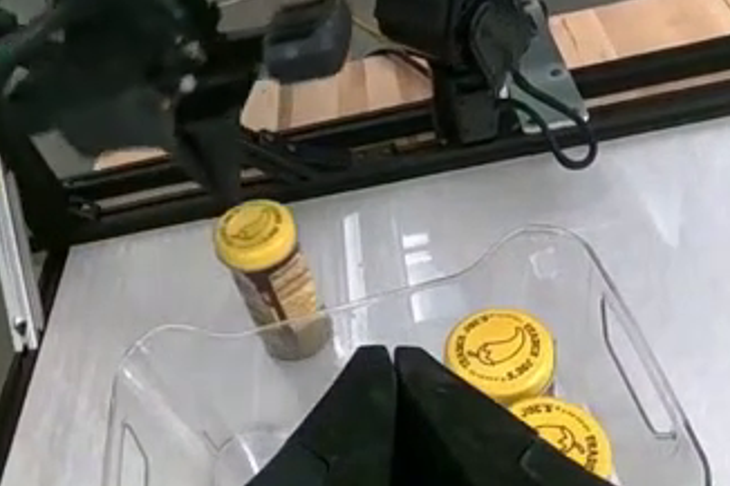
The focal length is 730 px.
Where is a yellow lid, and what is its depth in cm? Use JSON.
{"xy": [502, 341], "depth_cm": 33.1}
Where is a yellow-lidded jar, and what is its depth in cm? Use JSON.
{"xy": [258, 249], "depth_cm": 40.3}
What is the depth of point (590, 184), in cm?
52.9
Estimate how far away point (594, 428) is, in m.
0.288
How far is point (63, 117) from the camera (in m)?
0.321
